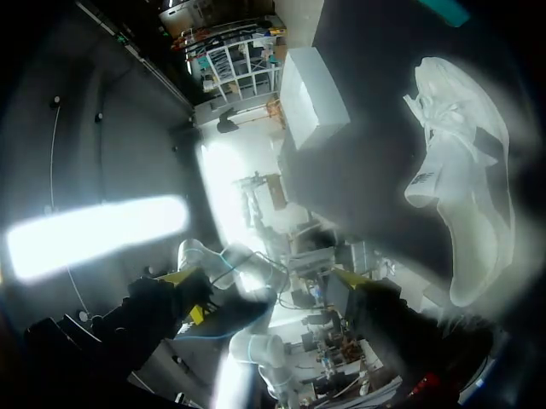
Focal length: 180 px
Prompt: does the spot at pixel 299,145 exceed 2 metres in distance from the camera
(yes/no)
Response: no

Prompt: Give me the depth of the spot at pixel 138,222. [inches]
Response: 85.5

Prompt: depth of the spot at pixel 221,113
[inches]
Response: 177.1

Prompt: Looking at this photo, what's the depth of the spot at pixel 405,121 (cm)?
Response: 22.5

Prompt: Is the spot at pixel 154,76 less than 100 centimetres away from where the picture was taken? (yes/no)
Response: no

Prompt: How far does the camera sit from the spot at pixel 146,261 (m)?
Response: 2.232

